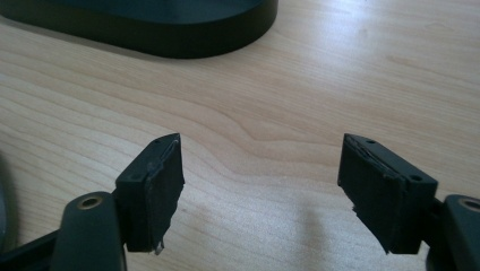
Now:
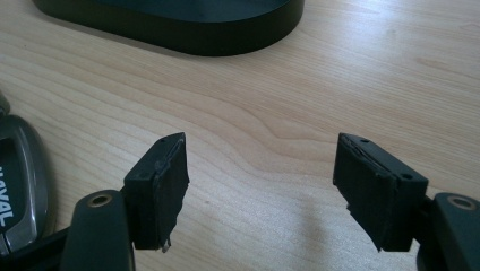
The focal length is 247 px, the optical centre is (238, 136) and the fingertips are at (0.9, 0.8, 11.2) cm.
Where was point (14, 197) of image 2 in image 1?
out of view
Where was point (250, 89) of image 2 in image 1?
[226, 91]
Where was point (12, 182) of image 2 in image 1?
out of view
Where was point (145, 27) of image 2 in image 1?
[115, 30]
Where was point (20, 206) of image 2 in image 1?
out of view
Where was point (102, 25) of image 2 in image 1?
[69, 28]
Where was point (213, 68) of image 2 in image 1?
[187, 70]
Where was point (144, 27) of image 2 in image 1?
[114, 30]
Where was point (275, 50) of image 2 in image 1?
[250, 51]
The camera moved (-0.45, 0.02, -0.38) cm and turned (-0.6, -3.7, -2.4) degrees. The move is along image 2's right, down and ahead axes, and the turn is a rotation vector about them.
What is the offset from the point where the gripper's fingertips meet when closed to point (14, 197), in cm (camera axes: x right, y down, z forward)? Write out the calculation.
In image 1: out of view, so can't triangulate
Depth ≈ 12.7 cm
Right of the camera ≈ -11.7 cm
Down from the camera ≈ 3.2 cm
From the fingertips = (right, down, depth) − fingertips = (-11.7, 3.2, 12.7) − (0.9, 0.8, 11.2) = (-12.6, 2.4, 1.5) cm
Between the fingers? no
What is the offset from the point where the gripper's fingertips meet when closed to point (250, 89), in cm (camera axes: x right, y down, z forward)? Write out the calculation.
In image 1: (226, 91)
Lens distortion: small
With the camera's turn undone = (226, 91) rotated by (0.6, 3.7, 2.4) degrees = (244, 88)
Disparity in x = 244 − 250 = -6 px, too small to triangulate
Depth ≈ 17.4 cm
Right of the camera = (x − centre x) × depth ÷ focal length = (250 − 238) × 17.4 ÷ 247 = 0.8 cm
Down from the camera = (y − centre y) × depth ÷ focal length = (89 − 136) × 17.4 ÷ 247 = -3.3 cm
From the fingertips = (right, down, depth) − fingertips = (0.8, -3.3, 17.4) − (0.9, 0.8, 11.2) = (-0.1, -4.1, 6.2) cm
Between the fingers? no
